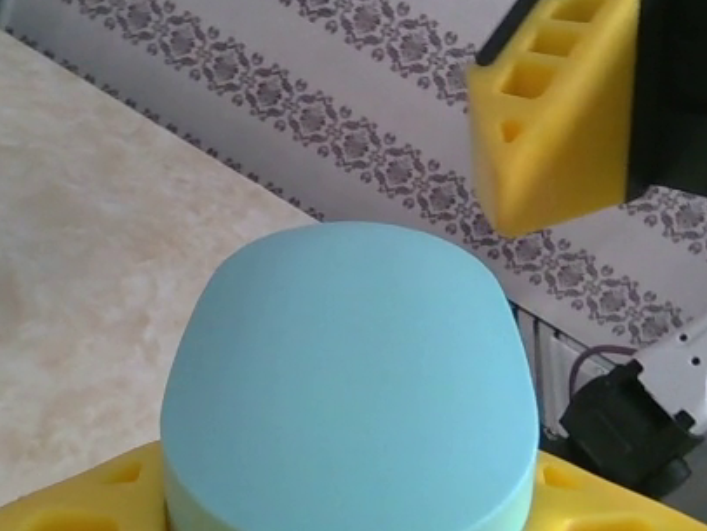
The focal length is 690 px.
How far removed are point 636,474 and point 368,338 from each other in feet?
1.531

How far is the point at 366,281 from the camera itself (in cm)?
8.7

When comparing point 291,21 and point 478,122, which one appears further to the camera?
point 291,21

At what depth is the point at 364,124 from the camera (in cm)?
79.0

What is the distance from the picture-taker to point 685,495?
27.83 inches

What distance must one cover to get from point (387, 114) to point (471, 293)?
28.11 inches

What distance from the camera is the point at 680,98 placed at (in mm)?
177

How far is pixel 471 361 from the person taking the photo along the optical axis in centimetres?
7.7

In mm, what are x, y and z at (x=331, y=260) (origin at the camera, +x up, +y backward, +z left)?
(1, -91, 3)

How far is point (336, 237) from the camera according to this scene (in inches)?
3.75

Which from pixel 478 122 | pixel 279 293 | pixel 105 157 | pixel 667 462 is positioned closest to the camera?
pixel 279 293

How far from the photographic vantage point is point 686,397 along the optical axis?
47.5 cm

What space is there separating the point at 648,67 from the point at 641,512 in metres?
0.125

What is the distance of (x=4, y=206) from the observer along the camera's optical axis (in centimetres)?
53.4

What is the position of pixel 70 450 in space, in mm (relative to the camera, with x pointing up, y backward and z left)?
(-109, -404, 168)

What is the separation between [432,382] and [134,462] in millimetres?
37

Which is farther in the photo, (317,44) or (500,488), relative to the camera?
(317,44)

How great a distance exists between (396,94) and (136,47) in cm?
31.8

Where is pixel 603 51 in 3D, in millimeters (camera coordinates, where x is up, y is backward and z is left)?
(46, -145, -53)

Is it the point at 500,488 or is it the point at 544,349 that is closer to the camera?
the point at 500,488

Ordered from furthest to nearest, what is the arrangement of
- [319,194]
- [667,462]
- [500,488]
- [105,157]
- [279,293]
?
[319,194] → [105,157] → [667,462] → [279,293] → [500,488]

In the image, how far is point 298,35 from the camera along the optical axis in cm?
75.9

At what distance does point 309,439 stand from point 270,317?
19mm
